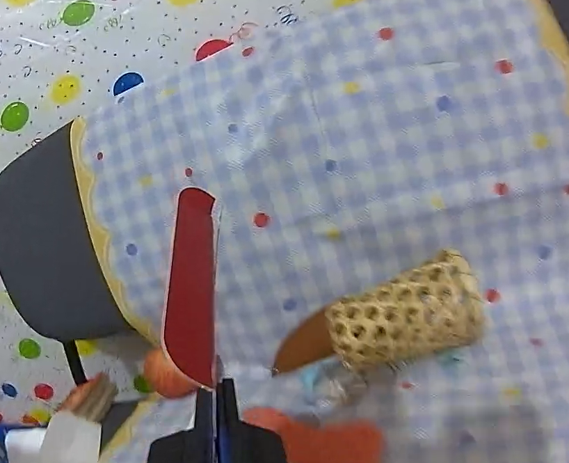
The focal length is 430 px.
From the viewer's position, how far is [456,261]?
36.8 cm

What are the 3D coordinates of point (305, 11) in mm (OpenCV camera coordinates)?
(40, -299, 529)

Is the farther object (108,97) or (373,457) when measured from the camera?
(108,97)

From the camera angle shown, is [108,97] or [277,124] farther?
[108,97]

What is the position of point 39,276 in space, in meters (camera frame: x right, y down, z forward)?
(-0.324, 0.052, 0.502)

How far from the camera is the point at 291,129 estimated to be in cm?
41.9

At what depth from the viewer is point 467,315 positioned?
13.78 inches

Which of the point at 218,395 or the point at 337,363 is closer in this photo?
the point at 218,395

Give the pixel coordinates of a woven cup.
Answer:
(407,314)

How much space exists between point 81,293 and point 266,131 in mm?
304

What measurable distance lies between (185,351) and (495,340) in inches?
14.40

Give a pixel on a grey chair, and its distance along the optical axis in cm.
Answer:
(42, 237), 49.4 cm

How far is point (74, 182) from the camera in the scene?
48.0 centimetres

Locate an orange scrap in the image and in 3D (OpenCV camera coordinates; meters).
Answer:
(341,446), at (0.046, 0.150, 0.277)

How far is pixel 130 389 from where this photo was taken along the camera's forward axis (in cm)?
68.5

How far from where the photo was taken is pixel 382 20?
1.322 feet

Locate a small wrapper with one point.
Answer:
(321, 383)

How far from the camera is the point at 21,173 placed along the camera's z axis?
502 mm

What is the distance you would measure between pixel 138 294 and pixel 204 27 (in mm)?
361

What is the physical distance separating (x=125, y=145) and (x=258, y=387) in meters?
0.308

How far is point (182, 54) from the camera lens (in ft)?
1.751
